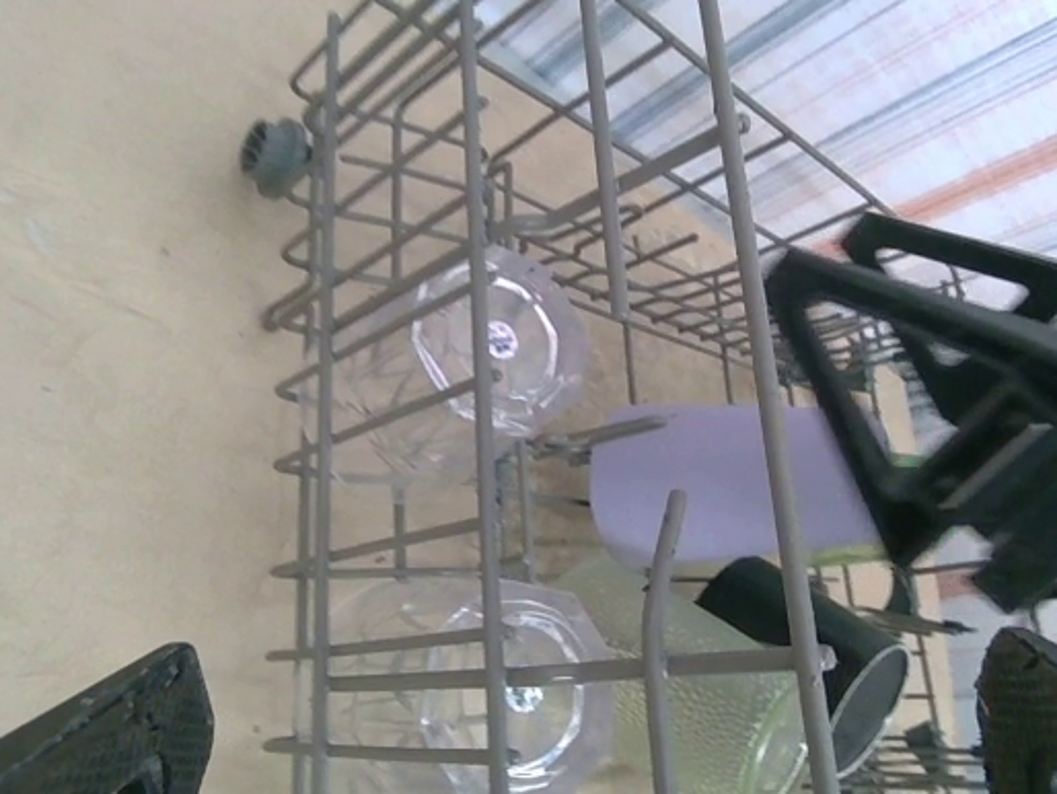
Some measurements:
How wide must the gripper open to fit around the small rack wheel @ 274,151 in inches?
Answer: 1.2 inches
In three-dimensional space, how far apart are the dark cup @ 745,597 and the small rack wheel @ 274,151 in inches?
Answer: 12.8 inches
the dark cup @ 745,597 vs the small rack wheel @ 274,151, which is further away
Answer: the dark cup
